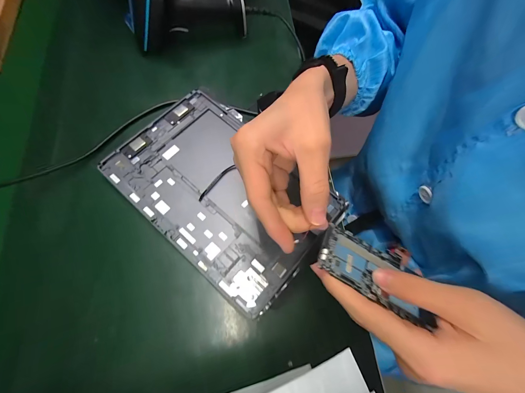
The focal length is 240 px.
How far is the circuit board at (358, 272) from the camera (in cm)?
20.2
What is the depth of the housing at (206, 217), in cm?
28.9
